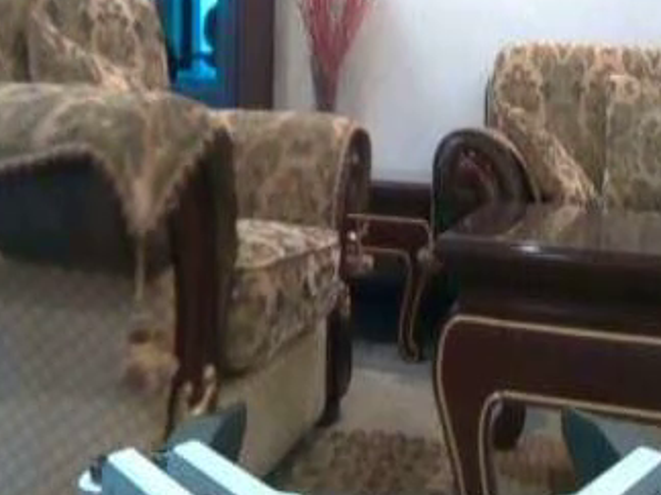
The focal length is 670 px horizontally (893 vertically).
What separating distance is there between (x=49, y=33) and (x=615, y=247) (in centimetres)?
127.5

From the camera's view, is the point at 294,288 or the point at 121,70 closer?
the point at 294,288

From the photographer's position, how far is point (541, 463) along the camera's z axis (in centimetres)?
171.4

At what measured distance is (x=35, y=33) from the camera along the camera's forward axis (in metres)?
1.524

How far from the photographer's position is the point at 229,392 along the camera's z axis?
50.38 inches

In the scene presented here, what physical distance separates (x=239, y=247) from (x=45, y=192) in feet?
1.485

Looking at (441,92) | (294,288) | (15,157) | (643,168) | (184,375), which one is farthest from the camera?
(441,92)

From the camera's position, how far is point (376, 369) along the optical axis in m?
2.320

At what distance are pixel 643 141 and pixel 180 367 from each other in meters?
1.978

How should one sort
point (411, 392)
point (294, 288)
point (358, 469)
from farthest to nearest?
point (411, 392)
point (358, 469)
point (294, 288)

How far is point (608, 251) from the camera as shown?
1030 mm

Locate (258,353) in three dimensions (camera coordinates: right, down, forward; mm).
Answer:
(-140, 153, 1323)

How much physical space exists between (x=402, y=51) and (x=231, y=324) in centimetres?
214.7

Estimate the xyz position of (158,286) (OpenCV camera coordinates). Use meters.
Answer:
(-0.279, 0.044, 1.103)

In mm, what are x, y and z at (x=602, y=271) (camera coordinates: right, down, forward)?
(432, 27, 1024)

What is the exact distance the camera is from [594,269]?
102.7 centimetres

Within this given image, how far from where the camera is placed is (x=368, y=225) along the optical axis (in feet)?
7.924

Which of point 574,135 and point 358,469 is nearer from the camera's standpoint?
point 358,469

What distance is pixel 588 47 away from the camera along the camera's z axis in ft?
8.699

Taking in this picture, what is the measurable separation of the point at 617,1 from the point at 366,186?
159.9 centimetres

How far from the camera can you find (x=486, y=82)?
10.032 feet

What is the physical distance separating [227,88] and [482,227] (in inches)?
84.46

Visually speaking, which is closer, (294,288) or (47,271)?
(47,271)
